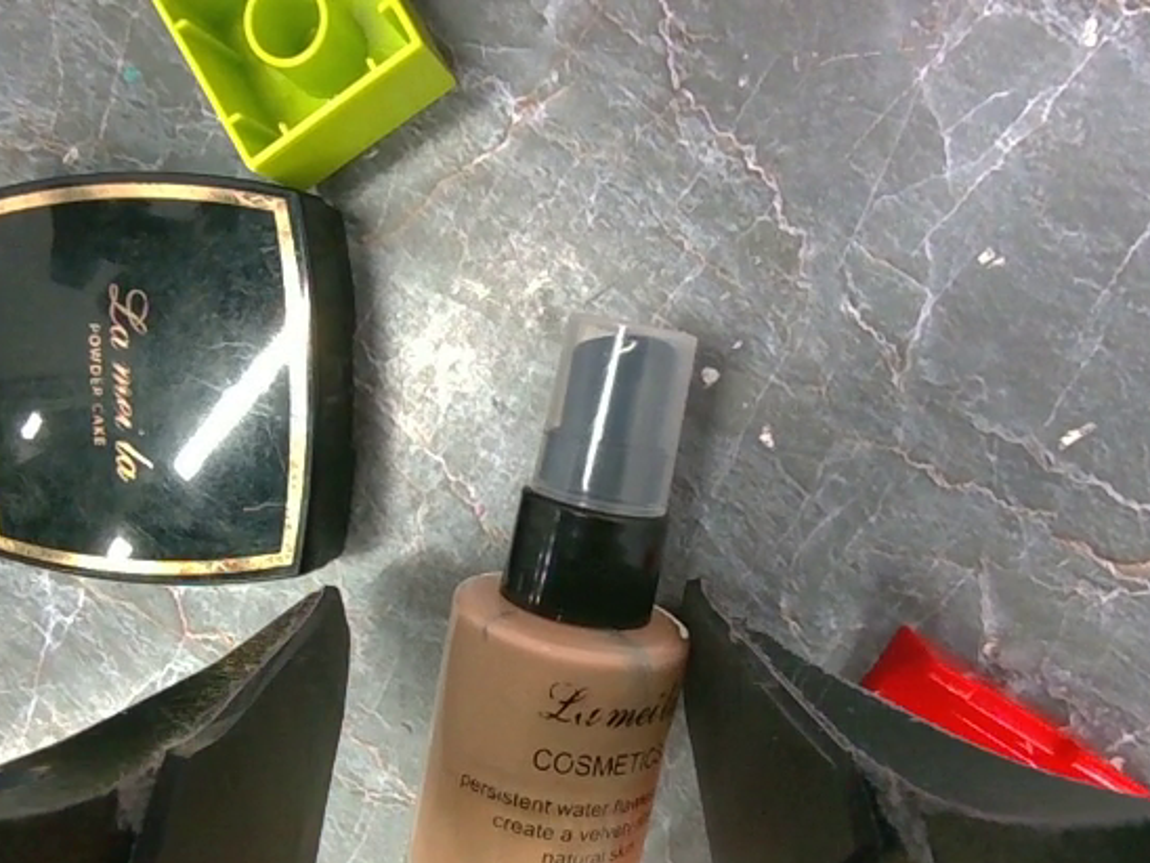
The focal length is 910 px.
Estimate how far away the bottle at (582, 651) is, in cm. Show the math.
Physical size ≈ 3.4 cm
Opposite edges: (450, 628), (683, 670)
Size in the image = √((683 − 450)² + (670 − 628)²) = 237 px
Distance from the camera = focal length × physical size / size in the image = 910 × 3.4 / 237 = 13.1 cm
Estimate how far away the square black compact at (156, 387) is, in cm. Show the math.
Physical size ≈ 6.5 cm
Opposite edges: (156, 175), (156, 580)
Size in the image = 580 − 175 = 405 px
Distance from the camera = focal length × physical size / size in the image = 910 × 6.5 / 405 = 14.6 cm
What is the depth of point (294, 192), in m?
0.139
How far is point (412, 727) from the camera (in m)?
0.167
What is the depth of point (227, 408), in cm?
14.5
